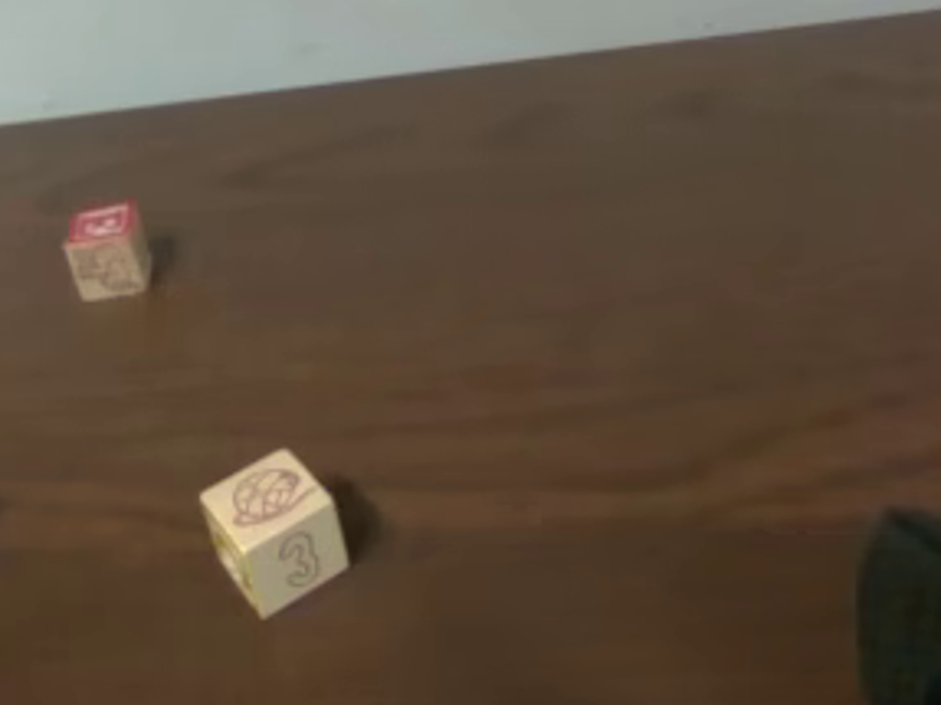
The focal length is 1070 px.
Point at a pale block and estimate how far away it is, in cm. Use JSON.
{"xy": [270, 506], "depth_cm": 30.3}
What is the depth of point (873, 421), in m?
0.33
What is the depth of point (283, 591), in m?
0.31
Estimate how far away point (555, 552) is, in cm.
30.9
